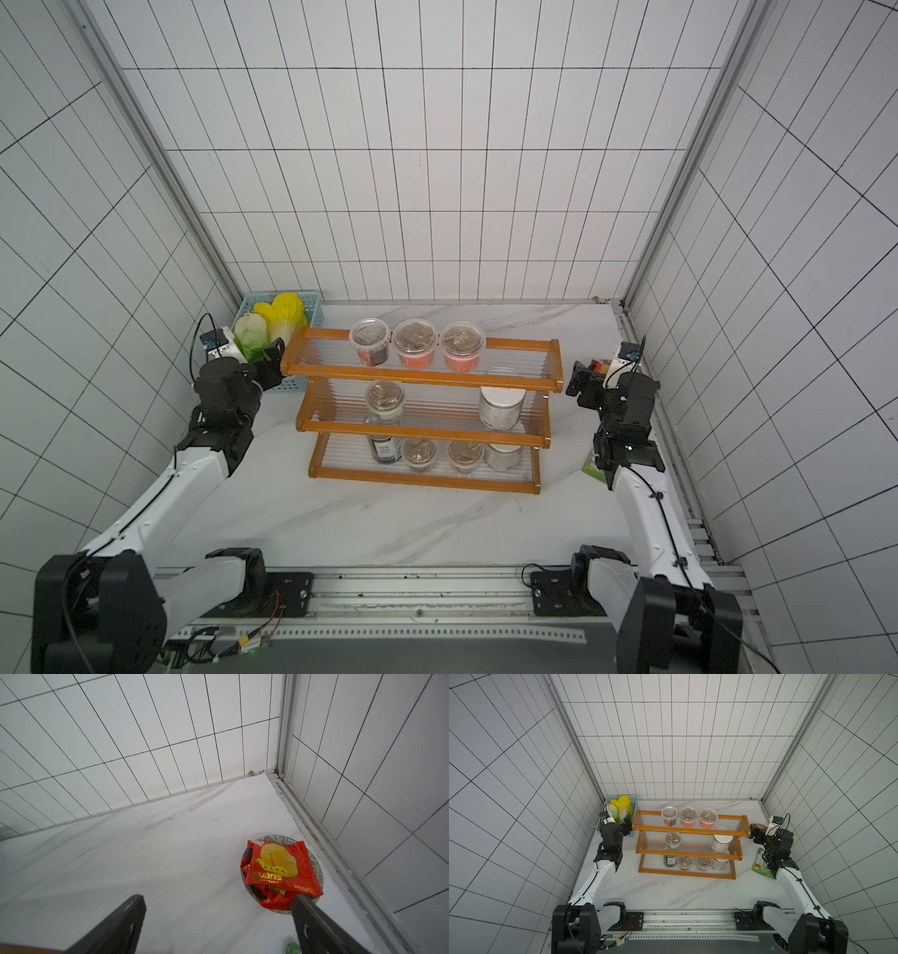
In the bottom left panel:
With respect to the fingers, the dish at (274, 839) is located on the right.
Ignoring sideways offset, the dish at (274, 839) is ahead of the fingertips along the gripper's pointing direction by 6.7 in.
